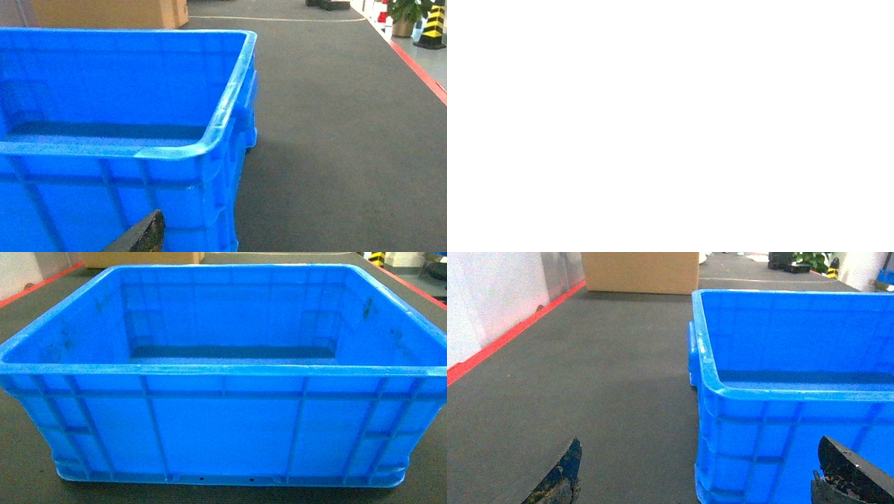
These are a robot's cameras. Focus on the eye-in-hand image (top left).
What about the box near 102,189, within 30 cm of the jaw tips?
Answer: yes
